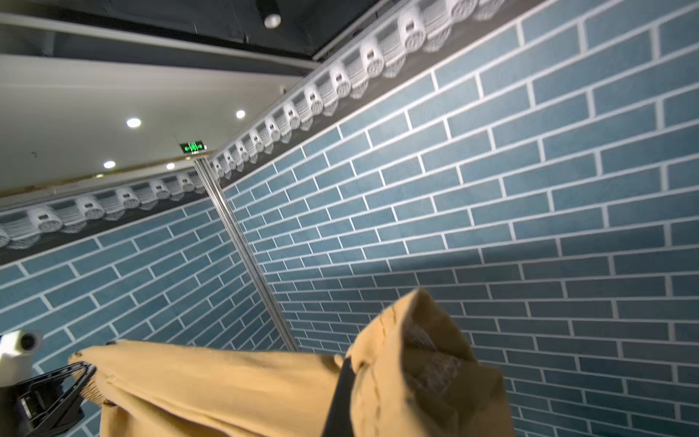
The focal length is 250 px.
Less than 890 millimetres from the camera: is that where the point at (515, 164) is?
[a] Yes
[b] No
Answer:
a
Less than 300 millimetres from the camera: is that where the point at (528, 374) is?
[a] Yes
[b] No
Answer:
b
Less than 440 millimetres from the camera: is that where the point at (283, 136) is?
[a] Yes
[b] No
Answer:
b
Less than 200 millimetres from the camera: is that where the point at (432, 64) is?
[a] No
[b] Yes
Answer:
a
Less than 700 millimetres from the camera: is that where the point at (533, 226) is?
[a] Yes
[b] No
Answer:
a
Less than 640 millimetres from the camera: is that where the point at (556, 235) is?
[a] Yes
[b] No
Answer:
a
